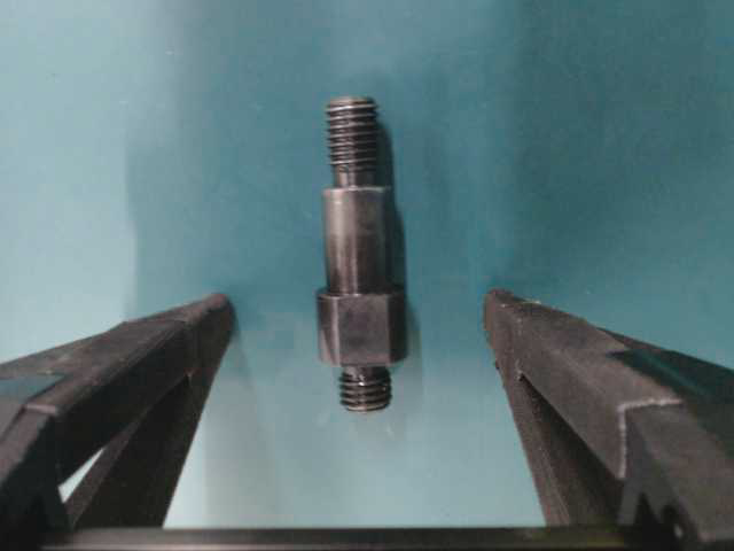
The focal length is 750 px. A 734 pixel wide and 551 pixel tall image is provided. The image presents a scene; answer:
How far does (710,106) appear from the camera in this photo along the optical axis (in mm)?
166

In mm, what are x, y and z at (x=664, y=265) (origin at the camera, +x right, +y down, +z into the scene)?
(71, -5, 175)

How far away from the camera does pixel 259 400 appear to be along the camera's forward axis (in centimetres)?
18.1

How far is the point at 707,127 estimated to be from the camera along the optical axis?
0.549 ft

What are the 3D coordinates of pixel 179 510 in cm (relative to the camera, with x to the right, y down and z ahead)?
(-4.6, 5.6, 18.6)

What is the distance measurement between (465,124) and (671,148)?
1.86 inches

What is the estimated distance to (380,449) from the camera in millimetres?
184

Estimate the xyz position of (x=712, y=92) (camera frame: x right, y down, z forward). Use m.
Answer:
(0.078, -0.043, 0.165)

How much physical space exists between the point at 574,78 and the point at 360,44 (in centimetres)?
4.7

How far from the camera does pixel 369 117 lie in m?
0.155

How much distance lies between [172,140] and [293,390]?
6.5 cm

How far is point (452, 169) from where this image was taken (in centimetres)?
16.8

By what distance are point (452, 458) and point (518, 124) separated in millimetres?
82

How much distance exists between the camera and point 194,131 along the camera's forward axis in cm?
16.6

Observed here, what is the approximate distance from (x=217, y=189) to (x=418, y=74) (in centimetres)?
5.2

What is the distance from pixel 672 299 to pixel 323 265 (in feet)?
0.273

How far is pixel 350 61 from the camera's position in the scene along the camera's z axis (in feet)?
0.532

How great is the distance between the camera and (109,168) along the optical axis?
0.168 meters
